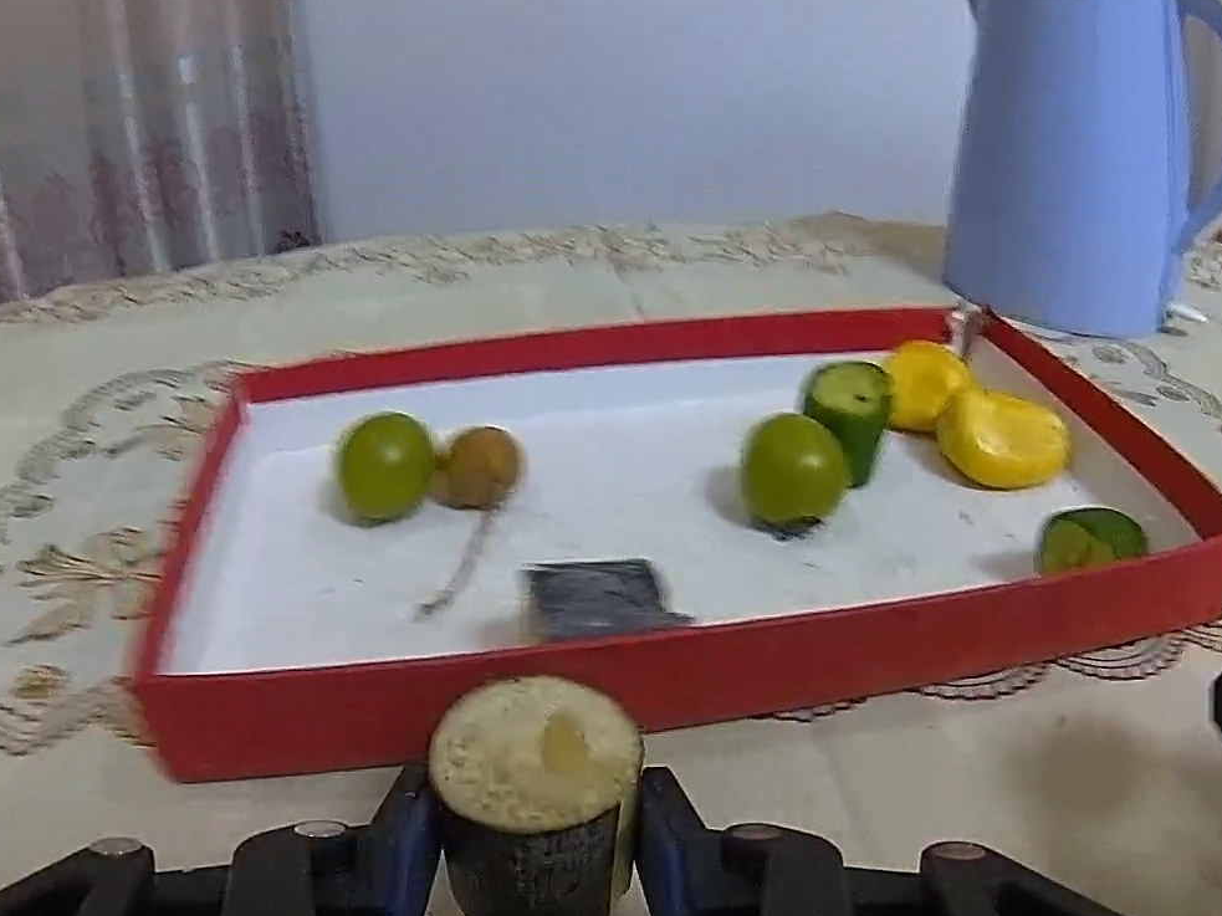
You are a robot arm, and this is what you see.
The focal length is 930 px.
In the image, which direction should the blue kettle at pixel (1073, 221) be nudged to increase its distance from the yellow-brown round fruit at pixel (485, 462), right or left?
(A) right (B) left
(A) right
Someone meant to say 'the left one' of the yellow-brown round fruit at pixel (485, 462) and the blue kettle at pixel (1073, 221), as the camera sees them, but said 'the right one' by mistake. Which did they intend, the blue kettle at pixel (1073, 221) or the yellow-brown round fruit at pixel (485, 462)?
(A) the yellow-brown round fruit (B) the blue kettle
(A) the yellow-brown round fruit
